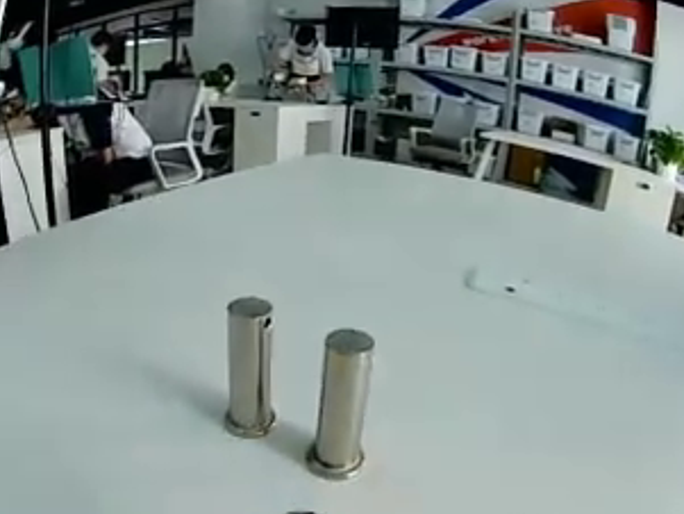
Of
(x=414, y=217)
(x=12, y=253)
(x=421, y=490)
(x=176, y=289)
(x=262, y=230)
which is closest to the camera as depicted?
(x=421, y=490)

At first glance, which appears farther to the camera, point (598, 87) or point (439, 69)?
point (439, 69)

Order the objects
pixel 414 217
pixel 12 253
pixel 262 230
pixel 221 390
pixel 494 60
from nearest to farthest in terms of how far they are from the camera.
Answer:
pixel 221 390 → pixel 12 253 → pixel 262 230 → pixel 414 217 → pixel 494 60

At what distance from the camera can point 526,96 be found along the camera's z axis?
4532 millimetres

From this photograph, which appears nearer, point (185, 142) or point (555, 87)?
point (185, 142)

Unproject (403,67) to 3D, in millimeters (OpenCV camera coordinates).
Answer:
(720, -2105, 5020)

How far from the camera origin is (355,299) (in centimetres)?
37.2

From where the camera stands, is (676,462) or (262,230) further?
(262,230)

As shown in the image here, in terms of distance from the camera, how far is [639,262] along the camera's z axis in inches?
23.08

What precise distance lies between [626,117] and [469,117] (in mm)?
1675

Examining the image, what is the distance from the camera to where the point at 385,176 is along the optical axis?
0.909 metres

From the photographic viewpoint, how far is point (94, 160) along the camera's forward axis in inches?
80.40

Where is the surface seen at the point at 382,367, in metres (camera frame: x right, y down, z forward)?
(0.025, 0.066, 0.283)

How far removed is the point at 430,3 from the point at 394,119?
5.139ft

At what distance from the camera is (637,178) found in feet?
7.602

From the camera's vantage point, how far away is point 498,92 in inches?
183.00

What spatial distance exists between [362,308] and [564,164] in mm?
4639

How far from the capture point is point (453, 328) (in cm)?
34.0

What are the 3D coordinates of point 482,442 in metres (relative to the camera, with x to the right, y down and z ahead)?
(0.074, 0.091, 0.225)

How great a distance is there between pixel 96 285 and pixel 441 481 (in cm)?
30.1

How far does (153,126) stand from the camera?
2302 mm

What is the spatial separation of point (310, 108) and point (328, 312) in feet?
11.208

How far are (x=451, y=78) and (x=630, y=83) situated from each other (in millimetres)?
1951
